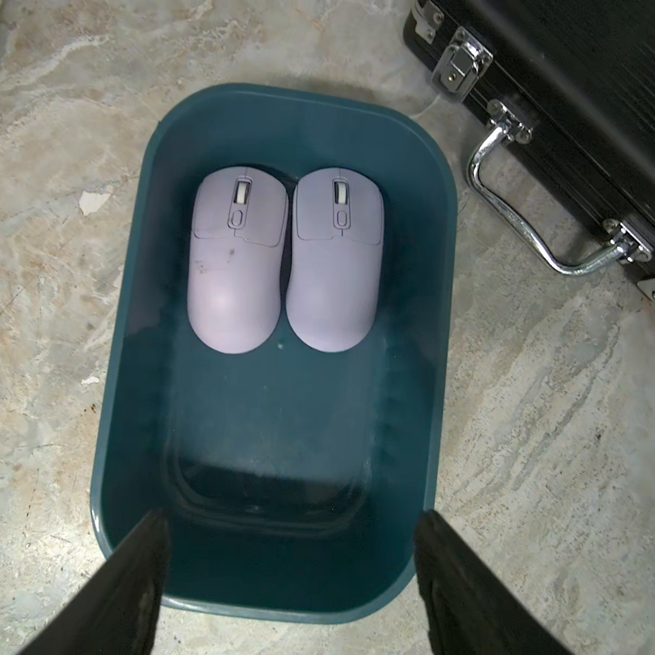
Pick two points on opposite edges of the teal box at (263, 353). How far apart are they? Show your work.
True span ≈ 16.8 cm
Edge pixels: (114, 331), (445, 380)
Span in the image = √((445 - 114)² + (380 - 331)²) = 335 px
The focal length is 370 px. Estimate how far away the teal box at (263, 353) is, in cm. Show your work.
Distance = focal length × true span / span in the image = 370 × 16.8 / 335 = 18.6 cm
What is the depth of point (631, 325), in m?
0.264
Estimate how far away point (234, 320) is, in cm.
22.1
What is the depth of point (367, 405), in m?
0.247
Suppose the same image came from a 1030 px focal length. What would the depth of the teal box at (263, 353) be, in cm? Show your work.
Distance = focal length × true span / span in the image = 1030 × 16.8 / 335 = 51.7 cm
